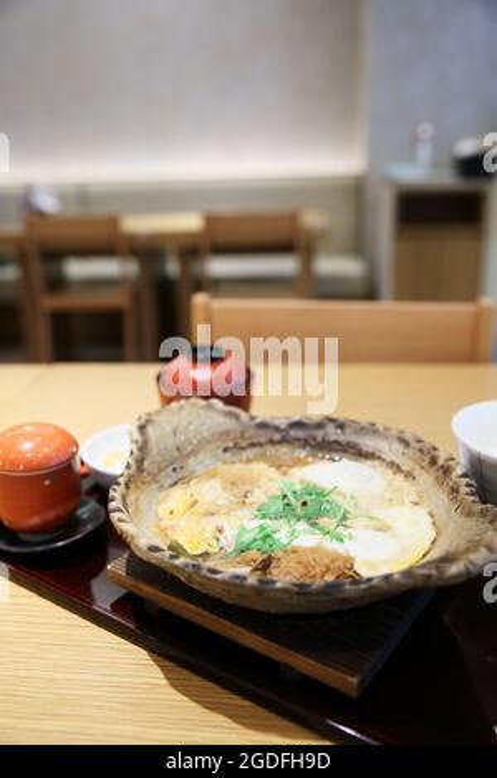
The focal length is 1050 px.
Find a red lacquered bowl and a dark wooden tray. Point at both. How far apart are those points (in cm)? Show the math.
Red lacquered bowl: at (206, 378), depth ≈ 101.4 cm
Dark wooden tray: at (287, 636), depth ≈ 72.3 cm
Difference in the image plane ≈ 19.3 cm
Depth difference = 101.4 − 72.3 = 29.1 cm
Distance = √(difference in the image plane² + depth difference²) = √(19.3² + 29.1²) = 34.9 cm
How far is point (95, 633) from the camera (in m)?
0.778
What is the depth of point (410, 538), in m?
0.774
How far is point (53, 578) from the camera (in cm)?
82.9
